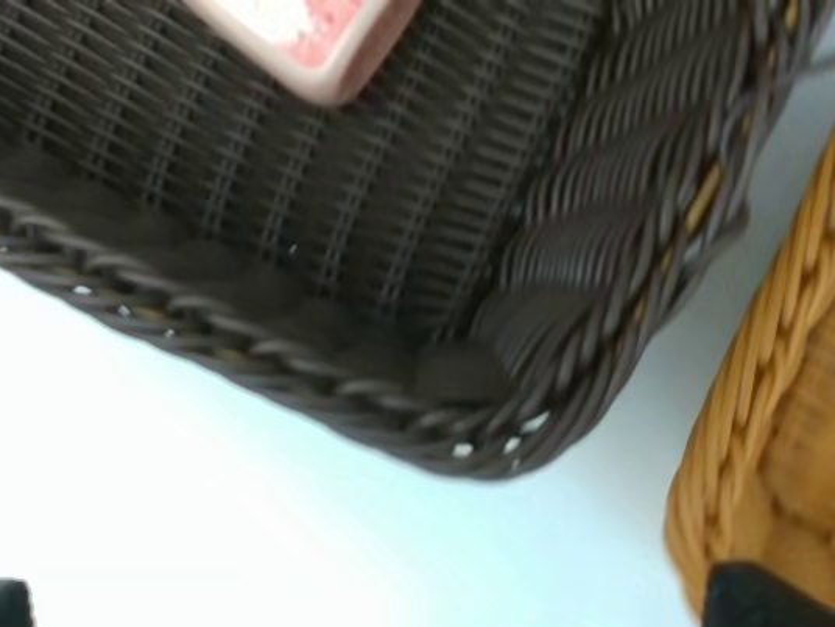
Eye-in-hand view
gripper move toward the pink bottle located at <324, 47> = Left 1 millimeter, then up 56 millimeters, then forward 173 millimeters
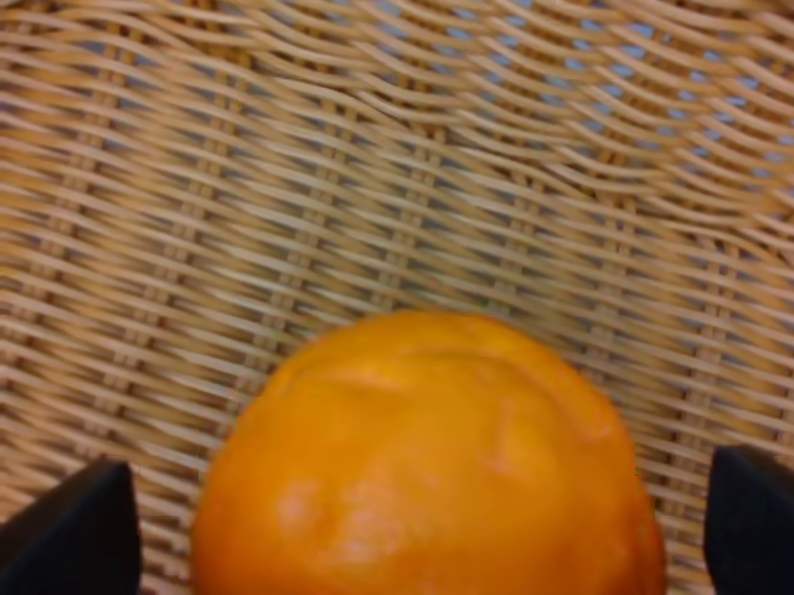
gripper move toward the orange located at <426, 453> = Right 1 millimeter, then up 15 millimeters, then back 13 millimeters
